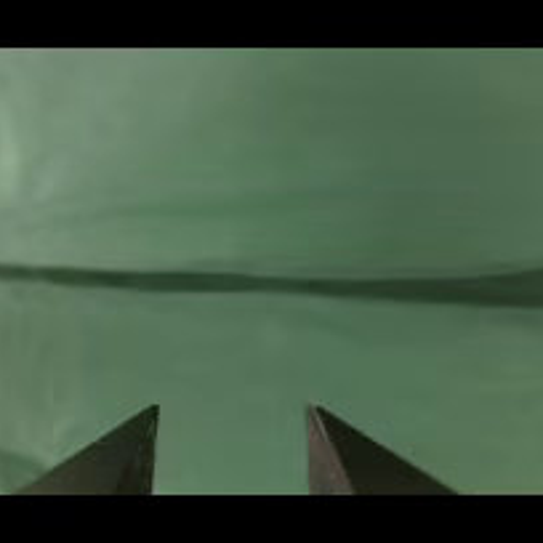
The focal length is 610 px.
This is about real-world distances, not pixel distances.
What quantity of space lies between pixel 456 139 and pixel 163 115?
0.491 feet

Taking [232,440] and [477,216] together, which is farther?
[232,440]

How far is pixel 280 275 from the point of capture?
0.28m

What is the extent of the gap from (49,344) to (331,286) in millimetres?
220

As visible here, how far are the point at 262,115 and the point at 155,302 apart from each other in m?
0.12

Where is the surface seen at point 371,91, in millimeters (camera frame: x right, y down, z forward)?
(38, -70, 245)

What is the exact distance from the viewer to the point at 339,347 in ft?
0.88

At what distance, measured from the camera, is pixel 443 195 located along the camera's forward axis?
0.23 meters

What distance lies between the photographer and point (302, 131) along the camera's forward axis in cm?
26.5

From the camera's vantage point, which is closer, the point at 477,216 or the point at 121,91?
the point at 477,216

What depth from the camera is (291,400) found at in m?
0.29

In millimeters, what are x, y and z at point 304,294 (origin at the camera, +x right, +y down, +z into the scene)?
(15, 10, 275)

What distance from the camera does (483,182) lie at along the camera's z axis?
224 mm

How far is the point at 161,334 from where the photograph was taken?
13.15 inches

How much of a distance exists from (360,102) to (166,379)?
7.12 inches

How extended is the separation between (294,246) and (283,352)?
5.1cm

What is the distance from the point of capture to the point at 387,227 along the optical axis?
0.25m

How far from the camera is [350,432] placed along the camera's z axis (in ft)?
0.55

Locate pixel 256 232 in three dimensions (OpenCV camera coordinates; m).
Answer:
(-0.007, -0.018, 0.286)

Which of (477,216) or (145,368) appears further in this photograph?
(145,368)

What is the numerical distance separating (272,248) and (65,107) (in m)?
0.16
